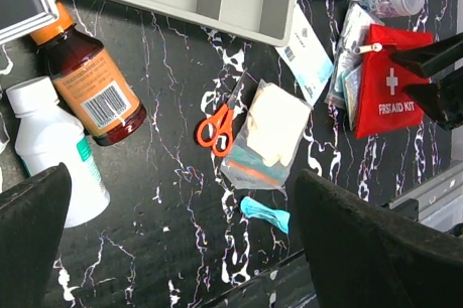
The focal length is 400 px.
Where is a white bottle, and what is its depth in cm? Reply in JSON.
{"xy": [51, 139], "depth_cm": 25.0}
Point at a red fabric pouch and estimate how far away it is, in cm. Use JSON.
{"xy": [385, 109], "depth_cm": 51.0}
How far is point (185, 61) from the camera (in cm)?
35.0
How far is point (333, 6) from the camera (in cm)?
45.9
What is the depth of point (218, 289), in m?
0.408
